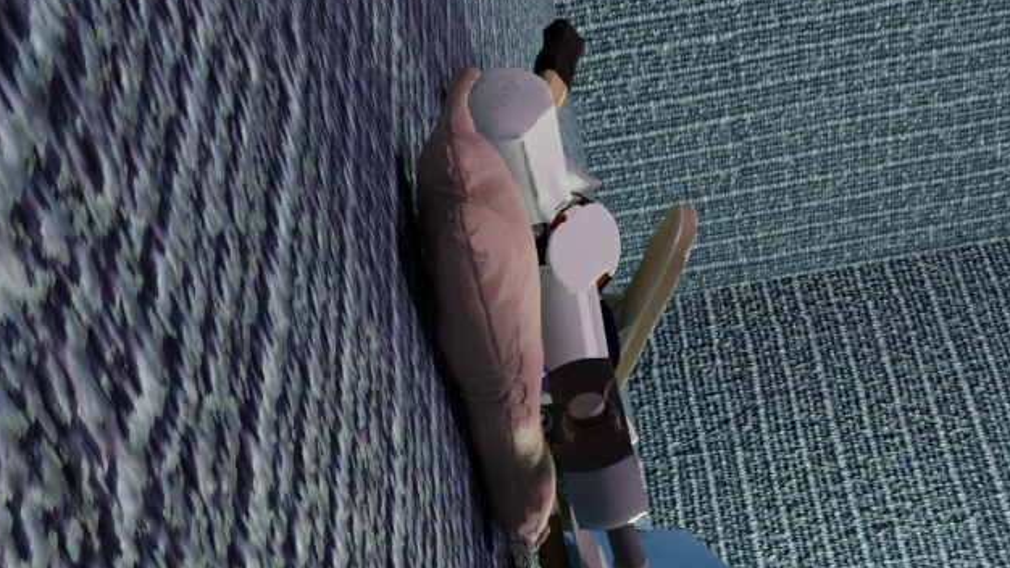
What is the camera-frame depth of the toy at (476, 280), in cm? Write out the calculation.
Edges: (452, 79), (526, 551)
Physical size across the line of sight ≈ 28.2 cm
Size in pixels = sqrt((526 - 452)^2 + (551 - 79)^2) = 478 px
Focal length ≈ 1480 px
Distance from the camera = focal length * physical size / size in pixels = 1480 * 28.2 / 478 = 87.3 cm
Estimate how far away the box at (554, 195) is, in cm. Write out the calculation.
Edges: (487, 71), (596, 288)
Physical size across the line of sight ≈ 17.8 cm
Size in pixels = sqrt((596 - 487)^2 + (288 - 71)^2) = 243 px
Distance from the camera = focal length * physical size / size in pixels = 1480 * 17.8 / 243 = 108.4 cm
